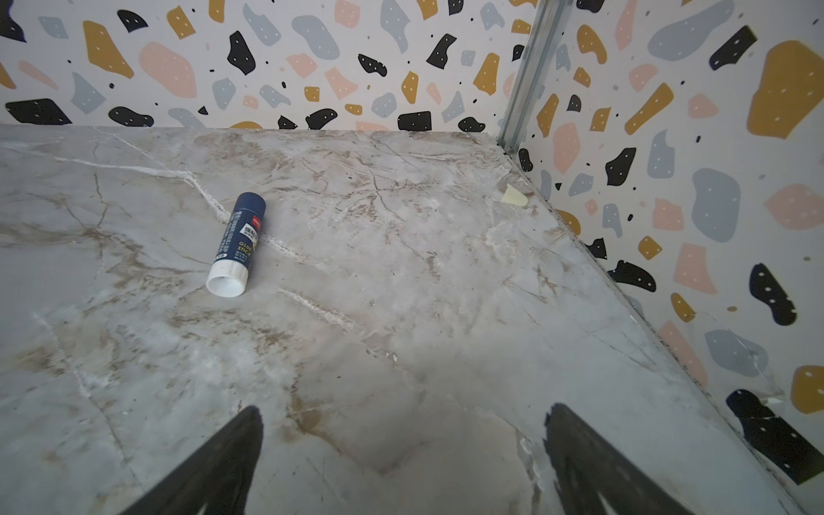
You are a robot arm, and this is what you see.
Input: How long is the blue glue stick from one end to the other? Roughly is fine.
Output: 96 millimetres
